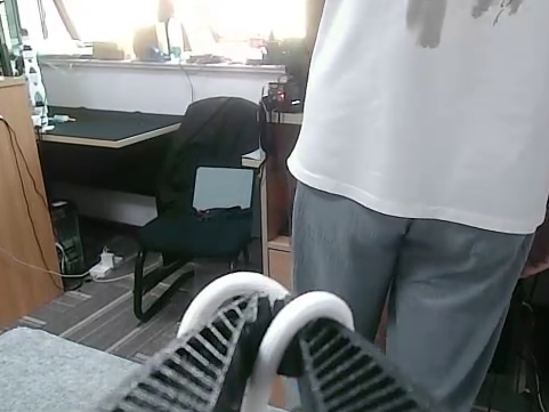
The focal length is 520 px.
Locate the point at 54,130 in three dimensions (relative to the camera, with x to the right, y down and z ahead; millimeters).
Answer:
(-808, -277, 1960)

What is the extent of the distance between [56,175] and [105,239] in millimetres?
340

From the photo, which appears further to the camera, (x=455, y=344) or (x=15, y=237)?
(x=15, y=237)

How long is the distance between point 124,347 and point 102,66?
50.72 inches

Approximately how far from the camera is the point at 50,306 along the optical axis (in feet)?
6.324

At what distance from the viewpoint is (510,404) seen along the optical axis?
52.44 inches

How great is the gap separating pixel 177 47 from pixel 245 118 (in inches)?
33.41

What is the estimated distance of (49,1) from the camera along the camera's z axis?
265.4 centimetres

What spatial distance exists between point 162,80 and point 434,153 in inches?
70.92

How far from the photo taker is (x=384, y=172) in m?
0.616

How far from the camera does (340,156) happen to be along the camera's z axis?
64.5 cm

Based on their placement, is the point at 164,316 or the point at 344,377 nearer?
the point at 344,377

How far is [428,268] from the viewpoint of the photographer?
67.7cm

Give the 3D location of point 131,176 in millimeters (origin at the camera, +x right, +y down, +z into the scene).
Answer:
(-583, -121, 2158)

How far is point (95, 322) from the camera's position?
180.6cm

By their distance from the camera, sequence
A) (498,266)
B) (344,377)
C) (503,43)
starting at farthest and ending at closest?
(498,266), (503,43), (344,377)

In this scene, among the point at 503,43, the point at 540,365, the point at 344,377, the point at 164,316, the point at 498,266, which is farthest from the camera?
the point at 164,316

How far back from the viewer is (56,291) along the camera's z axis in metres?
2.040

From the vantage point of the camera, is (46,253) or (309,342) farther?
(46,253)

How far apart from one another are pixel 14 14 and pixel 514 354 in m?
2.553

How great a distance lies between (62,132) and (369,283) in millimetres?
1544

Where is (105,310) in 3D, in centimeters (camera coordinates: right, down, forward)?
(-59.8, 37.3, 187.2)

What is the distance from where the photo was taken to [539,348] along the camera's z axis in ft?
4.655
